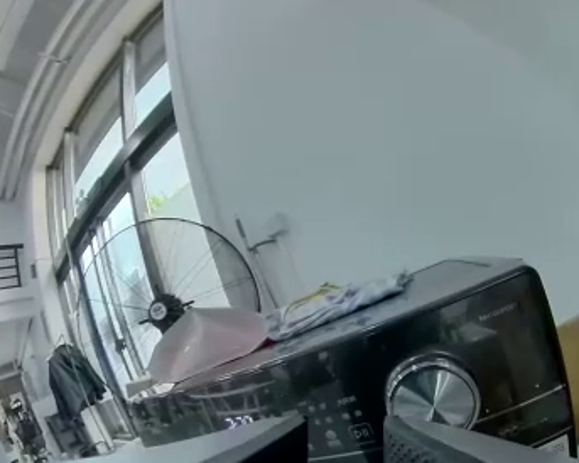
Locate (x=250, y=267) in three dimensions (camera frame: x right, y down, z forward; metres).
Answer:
(-0.169, 0.152, 1.111)

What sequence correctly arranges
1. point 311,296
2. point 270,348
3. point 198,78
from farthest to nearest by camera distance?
point 198,78 → point 311,296 → point 270,348

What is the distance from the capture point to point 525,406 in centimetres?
10.1

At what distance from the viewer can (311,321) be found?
320 millimetres

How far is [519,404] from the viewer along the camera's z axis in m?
0.104

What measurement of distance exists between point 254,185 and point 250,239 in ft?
0.775

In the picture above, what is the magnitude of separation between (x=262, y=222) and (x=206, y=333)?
799 mm

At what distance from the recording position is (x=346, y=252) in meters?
0.944

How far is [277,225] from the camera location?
1091 mm

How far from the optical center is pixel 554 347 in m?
0.103

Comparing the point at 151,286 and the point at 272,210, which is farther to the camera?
the point at 151,286

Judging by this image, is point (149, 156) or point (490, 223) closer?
point (490, 223)

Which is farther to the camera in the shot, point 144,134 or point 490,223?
point 144,134

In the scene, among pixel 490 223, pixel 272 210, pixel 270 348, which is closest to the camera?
pixel 270 348

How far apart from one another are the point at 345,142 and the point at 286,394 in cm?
95.8

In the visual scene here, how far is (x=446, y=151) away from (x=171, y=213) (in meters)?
1.754

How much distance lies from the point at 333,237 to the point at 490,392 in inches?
34.00

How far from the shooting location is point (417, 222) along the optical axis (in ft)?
2.723

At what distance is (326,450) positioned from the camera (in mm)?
159

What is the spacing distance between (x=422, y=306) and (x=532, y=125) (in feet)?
3.352

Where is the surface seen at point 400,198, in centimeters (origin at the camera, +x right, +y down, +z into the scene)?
(39.0, -13.0, 86.6)

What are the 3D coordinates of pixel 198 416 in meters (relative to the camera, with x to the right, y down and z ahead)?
(-0.112, 0.194, 0.237)

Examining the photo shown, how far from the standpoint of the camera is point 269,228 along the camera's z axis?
1108 mm
